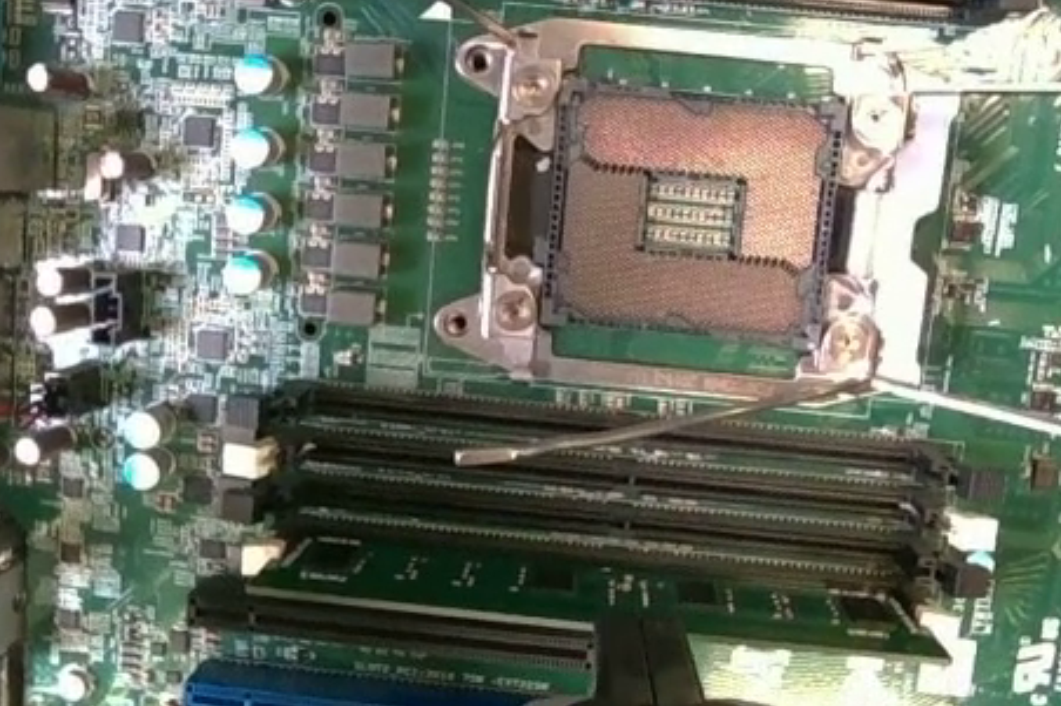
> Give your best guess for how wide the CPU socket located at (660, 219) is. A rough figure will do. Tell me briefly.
The width across the CPU socket located at (660, 219) works out to 9 centimetres.
